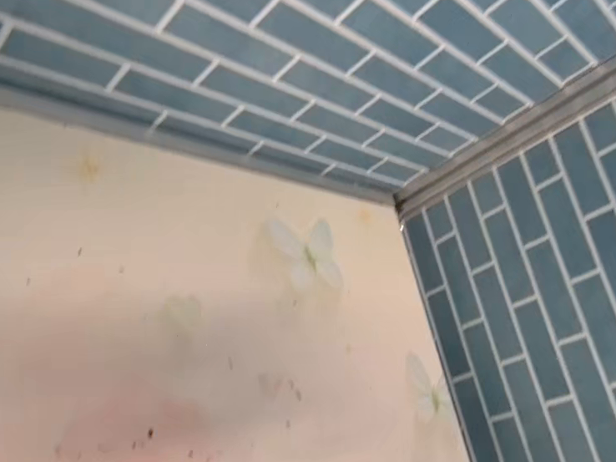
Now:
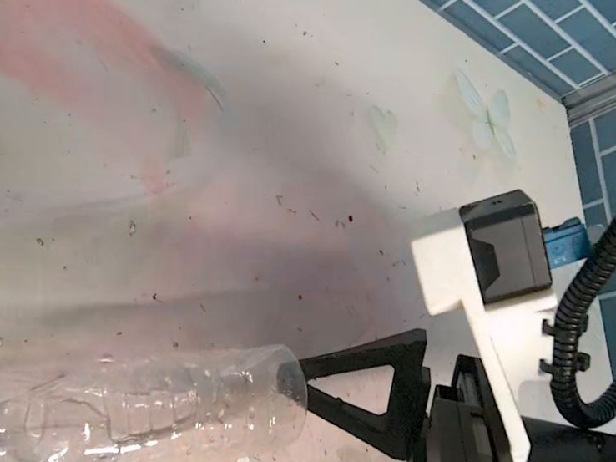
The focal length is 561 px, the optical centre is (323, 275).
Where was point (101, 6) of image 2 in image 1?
out of view
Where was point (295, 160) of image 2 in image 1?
[75, 399]
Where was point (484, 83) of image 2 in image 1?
[301, 220]
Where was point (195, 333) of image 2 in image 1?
out of view
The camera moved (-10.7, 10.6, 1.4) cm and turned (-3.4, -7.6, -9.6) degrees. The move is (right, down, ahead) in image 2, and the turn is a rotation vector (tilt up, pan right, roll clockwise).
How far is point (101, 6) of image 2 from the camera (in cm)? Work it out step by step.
Same point in image 1: out of view, so can't triangulate
Estimated depth ~ 32.1 cm
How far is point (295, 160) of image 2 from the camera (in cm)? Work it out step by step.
Same point in image 1: (75, 399)
Lens distortion: small, but non-square pixels can throw off triangulation
Estimated depth ~ 39.8 cm
